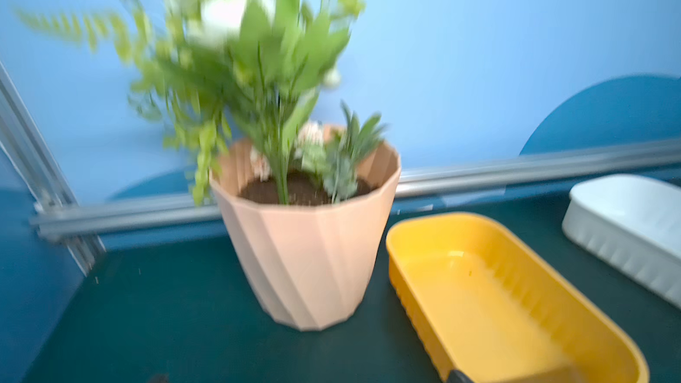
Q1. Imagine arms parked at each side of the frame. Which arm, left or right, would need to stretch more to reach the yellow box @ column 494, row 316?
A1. Left

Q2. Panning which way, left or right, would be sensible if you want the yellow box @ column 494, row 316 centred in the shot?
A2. Right

